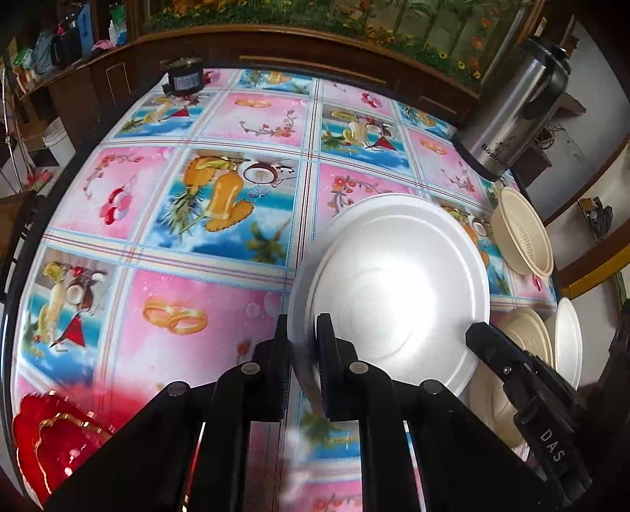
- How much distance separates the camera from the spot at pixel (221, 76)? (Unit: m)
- 0.327 meters
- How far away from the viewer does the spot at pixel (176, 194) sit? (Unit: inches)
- 8.1 inches
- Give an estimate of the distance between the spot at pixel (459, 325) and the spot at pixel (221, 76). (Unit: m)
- 0.484 meters
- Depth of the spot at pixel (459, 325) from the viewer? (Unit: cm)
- 13.3 centimeters
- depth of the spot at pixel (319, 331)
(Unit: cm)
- 10.2 centimeters
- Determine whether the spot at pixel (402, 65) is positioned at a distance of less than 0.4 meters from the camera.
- nope
